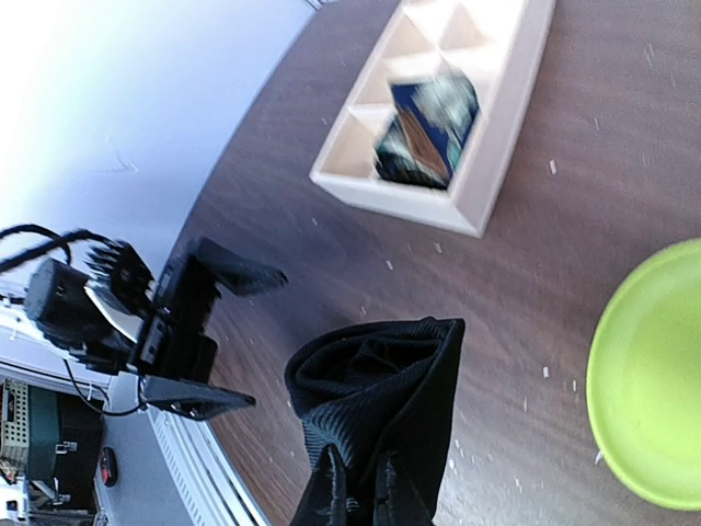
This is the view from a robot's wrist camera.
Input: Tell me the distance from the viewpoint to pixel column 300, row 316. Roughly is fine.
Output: 15 in.
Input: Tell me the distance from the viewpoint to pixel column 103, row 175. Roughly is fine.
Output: 23 in.
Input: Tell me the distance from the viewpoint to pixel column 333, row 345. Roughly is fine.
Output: 5 in.
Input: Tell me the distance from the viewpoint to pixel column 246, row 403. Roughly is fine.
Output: 9 in.
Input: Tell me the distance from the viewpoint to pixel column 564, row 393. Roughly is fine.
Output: 8 in.
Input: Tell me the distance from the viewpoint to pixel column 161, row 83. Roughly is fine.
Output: 23 in.
